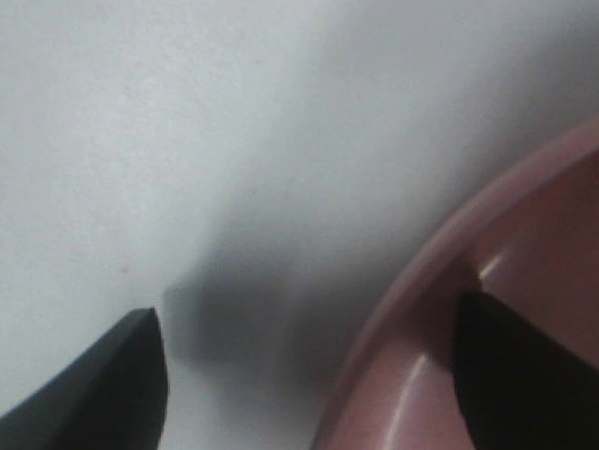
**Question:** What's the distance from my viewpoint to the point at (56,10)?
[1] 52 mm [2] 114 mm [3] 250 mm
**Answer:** 2

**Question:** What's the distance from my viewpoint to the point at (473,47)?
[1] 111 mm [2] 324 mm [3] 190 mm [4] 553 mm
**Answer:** 1

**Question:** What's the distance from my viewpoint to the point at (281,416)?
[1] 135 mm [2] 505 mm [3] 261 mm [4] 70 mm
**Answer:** 1

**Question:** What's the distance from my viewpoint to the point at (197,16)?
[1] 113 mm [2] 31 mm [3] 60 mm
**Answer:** 1

